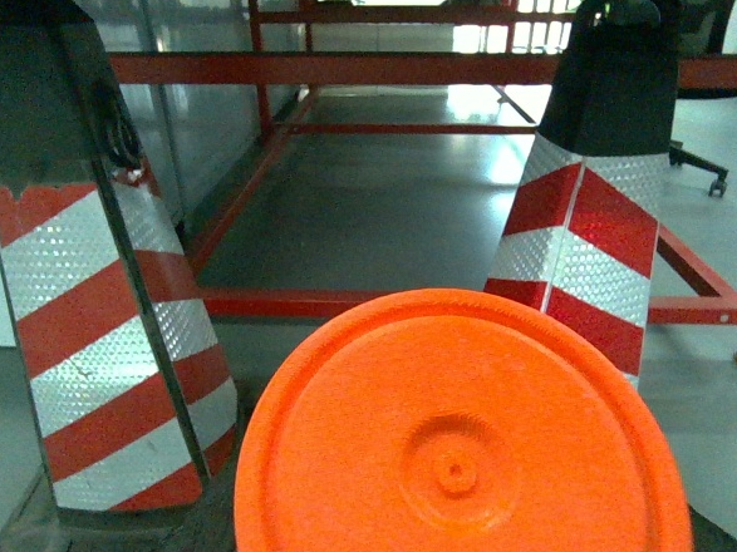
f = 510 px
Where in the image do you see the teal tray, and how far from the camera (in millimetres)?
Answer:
I can't spot any teal tray.
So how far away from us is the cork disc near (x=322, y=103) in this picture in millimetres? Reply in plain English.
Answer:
I'd need a view that shows the cork disc, and this one doesn't.
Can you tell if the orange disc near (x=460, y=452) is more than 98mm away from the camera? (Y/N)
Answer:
N.
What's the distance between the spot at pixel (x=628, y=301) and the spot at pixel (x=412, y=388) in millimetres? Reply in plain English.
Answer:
586mm or so.
